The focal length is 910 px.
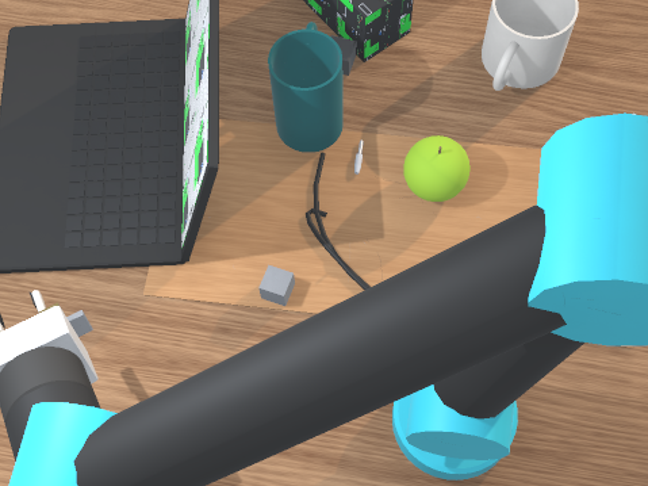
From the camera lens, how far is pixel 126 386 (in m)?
0.873

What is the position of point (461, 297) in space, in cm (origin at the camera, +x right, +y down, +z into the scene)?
(7.2, 2.8, 47.8)

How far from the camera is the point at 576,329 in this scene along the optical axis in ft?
1.595

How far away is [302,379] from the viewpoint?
0.510 meters

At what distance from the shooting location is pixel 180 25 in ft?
3.423

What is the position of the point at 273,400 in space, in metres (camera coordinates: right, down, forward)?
(-0.029, 0.089, 0.517)

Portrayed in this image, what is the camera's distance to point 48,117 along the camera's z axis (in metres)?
0.994

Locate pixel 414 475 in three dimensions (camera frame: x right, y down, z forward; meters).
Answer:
(0.083, 0.213, 0.829)

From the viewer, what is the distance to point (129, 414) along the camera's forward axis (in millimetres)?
567

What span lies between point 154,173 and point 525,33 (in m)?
0.443

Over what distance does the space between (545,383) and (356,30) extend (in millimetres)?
425

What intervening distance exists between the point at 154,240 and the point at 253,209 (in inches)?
4.19

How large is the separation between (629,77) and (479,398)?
0.506 meters

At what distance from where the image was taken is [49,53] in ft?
3.380

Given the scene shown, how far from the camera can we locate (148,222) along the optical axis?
933mm

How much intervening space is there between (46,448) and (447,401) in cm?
30.7

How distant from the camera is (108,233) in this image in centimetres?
92.9
